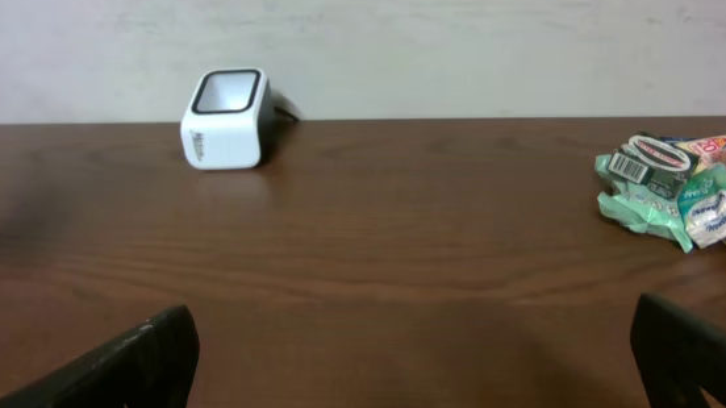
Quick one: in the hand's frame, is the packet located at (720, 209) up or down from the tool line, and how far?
down 9.5 cm
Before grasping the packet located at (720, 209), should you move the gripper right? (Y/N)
Y
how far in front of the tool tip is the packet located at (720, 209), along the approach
24.1 cm
